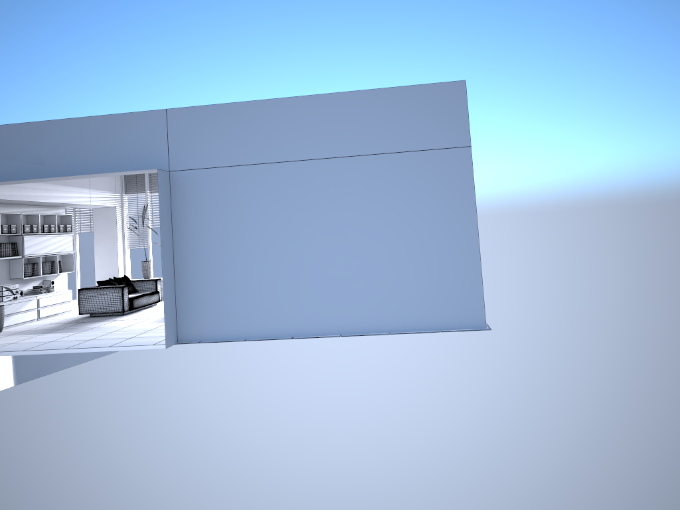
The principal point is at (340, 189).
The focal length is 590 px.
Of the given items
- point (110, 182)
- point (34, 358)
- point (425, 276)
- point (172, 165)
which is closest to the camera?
point (425, 276)

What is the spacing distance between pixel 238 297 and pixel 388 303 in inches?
75.3

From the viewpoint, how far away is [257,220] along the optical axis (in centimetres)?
750

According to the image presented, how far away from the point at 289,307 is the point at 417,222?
1.93 m

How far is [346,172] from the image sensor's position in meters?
7.39

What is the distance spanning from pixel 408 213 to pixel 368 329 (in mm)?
1521

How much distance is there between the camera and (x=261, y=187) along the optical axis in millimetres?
7522

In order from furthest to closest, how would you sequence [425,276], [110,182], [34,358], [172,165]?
[34,358]
[110,182]
[172,165]
[425,276]

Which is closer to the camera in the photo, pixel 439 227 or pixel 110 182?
pixel 439 227

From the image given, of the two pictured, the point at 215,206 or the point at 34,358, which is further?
the point at 34,358

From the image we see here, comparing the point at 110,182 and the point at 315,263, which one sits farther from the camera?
the point at 110,182

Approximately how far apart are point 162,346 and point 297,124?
328 cm

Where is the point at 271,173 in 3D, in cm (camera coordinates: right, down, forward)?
(-87, -21, 752)

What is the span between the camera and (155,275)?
2475 cm

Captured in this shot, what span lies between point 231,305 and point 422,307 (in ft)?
7.92

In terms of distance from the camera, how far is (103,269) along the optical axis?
1397 cm

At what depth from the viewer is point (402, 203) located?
7284mm

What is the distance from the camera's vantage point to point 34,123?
26.2 ft

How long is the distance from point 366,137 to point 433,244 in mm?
1567

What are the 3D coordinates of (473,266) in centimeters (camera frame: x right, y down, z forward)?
(162, 93, 713)

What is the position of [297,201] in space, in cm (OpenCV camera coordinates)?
(-54, 15, 745)

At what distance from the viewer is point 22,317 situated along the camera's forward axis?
10.5 m

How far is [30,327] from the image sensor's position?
10.1m
